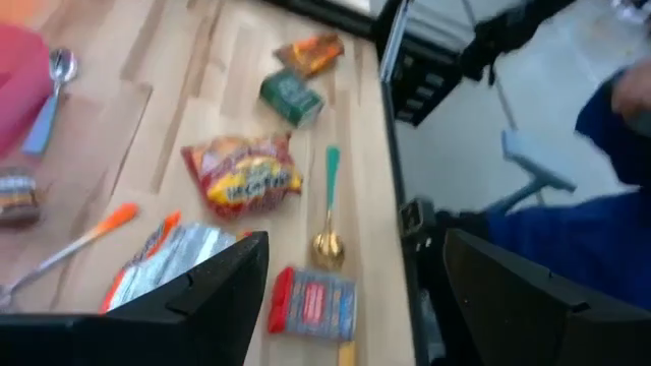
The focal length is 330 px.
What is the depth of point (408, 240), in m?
0.460
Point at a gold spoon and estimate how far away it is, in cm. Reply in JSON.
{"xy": [327, 242], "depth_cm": 40.8}
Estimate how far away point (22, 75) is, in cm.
32.8
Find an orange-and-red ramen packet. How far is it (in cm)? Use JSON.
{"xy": [242, 168], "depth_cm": 38.3}
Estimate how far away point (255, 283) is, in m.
0.091
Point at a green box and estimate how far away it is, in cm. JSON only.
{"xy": [295, 101], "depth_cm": 48.2}
